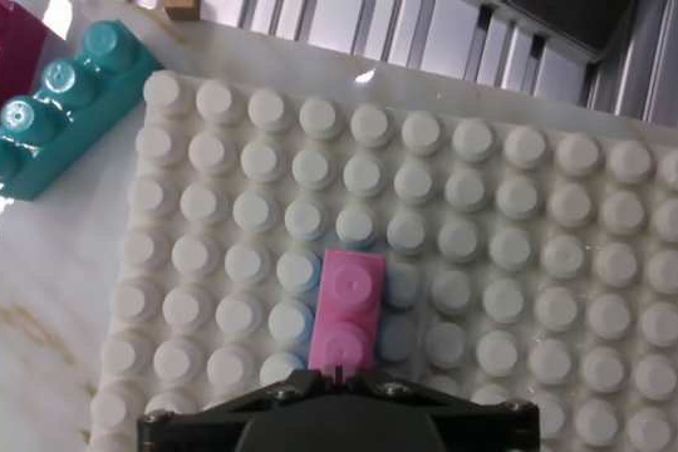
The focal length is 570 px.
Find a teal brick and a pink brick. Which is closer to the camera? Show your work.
Teal brick: pixel (53, 123), depth ≈ 34.2 cm
Pink brick: pixel (352, 278), depth ≈ 28.5 cm
Comparison: 28.5 < 34.2
Closer to the camera: pink brick
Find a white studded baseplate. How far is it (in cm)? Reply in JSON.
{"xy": [555, 236], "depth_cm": 35.6}
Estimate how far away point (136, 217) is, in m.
0.357
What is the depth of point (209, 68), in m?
0.394
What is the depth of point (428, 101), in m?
0.395
